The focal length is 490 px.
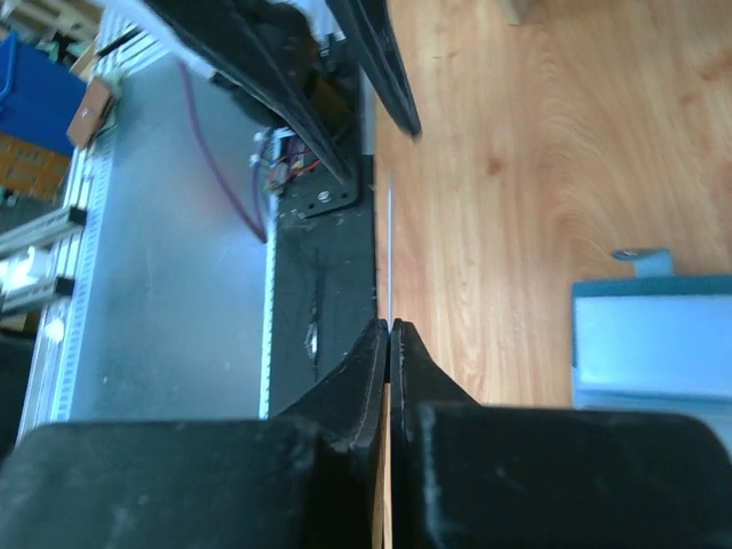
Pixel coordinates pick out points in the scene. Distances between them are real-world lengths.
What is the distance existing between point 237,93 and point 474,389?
0.309m

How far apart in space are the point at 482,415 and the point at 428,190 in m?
0.408

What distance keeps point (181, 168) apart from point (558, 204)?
48.8 centimetres

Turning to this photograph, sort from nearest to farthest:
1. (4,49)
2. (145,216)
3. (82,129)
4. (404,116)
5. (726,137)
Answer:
(404,116), (726,137), (145,216), (82,129), (4,49)

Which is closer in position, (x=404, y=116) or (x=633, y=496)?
(x=633, y=496)

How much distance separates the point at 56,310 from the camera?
0.730 meters

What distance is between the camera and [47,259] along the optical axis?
777mm

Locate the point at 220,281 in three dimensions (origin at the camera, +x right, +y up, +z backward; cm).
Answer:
(-15.9, -0.8, -54.7)

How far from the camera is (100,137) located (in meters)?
0.797

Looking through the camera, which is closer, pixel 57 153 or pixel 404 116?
pixel 404 116

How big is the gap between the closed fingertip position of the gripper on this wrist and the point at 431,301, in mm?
257

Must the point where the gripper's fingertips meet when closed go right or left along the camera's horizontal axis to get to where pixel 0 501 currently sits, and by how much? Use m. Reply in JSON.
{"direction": "left", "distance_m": 0.024}

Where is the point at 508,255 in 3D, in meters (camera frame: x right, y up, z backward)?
(0.110, 0.015, -0.374)

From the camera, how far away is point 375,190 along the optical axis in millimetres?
464

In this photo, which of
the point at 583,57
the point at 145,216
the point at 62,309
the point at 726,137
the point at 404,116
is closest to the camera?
the point at 404,116

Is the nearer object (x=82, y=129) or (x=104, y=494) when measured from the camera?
(x=104, y=494)

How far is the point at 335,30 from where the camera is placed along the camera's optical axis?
542mm

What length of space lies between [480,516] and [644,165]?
0.368 metres

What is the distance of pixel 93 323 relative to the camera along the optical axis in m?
0.668

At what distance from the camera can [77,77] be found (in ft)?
8.194

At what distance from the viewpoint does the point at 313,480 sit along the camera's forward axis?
3.8 cm

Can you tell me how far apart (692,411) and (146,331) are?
1.822 feet

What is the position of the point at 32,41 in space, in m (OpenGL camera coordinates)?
(-1.900, 1.330, -2.856)

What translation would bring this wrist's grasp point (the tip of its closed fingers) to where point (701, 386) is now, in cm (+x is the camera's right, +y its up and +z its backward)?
(19.2, -4.7, -12.2)

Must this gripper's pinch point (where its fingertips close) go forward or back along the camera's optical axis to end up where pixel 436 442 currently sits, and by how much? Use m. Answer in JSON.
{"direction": "back", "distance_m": 0.115}

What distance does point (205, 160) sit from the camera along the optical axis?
0.625 meters

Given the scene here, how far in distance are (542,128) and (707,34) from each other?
0.408 ft
